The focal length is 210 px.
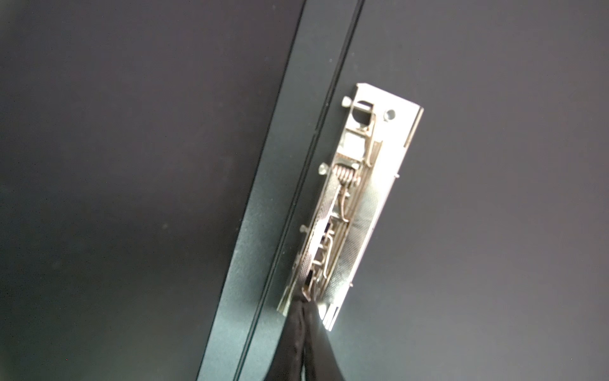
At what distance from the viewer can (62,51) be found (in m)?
0.08

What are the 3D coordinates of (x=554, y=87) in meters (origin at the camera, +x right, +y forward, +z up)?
(0.103, 0.087, 0.039)

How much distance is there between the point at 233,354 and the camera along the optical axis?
105 millimetres

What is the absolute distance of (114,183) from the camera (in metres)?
0.09

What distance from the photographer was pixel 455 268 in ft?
0.34

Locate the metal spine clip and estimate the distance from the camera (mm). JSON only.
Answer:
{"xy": [358, 198], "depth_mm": 87}

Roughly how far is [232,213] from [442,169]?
0.09 metres

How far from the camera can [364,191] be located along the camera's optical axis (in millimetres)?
87

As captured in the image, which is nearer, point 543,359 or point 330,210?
point 330,210

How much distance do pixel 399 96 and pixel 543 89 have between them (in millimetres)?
61

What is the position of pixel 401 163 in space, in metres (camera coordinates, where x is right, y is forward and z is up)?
(0.039, 0.085, 0.010)

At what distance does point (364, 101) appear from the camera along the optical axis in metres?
0.08

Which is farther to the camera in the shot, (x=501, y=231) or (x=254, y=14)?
(x=501, y=231)

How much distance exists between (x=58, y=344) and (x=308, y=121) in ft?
0.50

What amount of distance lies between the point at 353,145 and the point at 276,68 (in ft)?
0.13

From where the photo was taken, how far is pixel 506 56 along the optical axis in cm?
8.3

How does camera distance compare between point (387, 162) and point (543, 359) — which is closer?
point (387, 162)

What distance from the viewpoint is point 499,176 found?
0.09 meters
